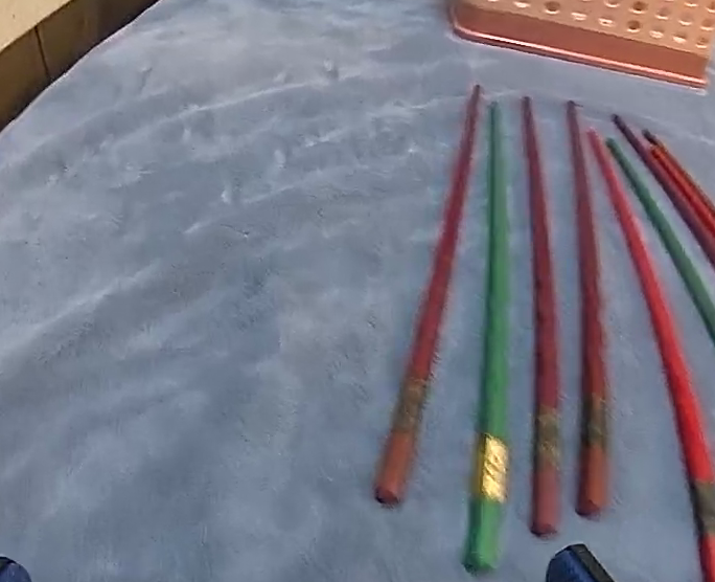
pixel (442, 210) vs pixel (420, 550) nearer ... pixel (420, 550)
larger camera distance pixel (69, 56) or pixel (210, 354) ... pixel (69, 56)
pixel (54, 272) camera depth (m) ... 0.22
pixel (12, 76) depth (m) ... 0.36
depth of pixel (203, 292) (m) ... 0.22
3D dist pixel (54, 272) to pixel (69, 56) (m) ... 0.29
